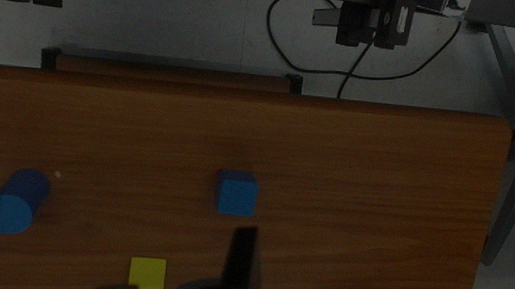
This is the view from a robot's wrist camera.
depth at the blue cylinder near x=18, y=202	37.4 cm
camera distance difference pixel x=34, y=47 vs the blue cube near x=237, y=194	73.3 cm
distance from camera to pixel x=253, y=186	42.8 cm
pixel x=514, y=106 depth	121.5 cm
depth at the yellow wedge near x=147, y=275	46.2 cm
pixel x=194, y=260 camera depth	47.2 cm
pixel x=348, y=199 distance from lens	48.0 cm
